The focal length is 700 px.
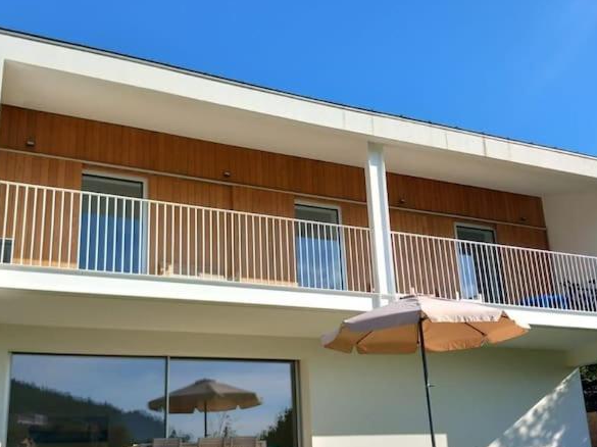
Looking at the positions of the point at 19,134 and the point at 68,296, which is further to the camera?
the point at 19,134

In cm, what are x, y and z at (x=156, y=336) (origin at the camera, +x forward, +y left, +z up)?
(1061, 215, -171)

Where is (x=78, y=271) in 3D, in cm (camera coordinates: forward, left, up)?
(878, 275, -61)

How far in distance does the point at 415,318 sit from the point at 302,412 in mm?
3714

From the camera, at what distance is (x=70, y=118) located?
10.9 metres

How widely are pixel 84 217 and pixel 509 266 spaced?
8280 mm

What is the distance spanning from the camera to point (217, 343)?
434 inches

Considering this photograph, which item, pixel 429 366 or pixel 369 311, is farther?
pixel 429 366

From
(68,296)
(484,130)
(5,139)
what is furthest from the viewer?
(484,130)

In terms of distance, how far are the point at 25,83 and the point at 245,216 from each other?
3936 mm

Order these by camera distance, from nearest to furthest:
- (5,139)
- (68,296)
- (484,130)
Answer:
(68,296), (5,139), (484,130)

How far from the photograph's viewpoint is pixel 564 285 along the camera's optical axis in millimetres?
13106

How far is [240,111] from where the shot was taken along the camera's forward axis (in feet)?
34.0

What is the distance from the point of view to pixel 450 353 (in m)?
12.7

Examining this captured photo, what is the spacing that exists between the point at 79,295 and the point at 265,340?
3.58 metres

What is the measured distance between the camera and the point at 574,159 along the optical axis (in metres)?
13.0

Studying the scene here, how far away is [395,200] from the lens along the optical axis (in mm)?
13396

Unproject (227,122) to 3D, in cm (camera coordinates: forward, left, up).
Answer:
(1087, 110, 155)

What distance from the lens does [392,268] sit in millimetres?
10845

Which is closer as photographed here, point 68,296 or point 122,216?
point 68,296

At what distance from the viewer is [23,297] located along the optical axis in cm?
874

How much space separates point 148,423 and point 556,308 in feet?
22.9

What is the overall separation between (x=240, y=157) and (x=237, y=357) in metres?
3.42
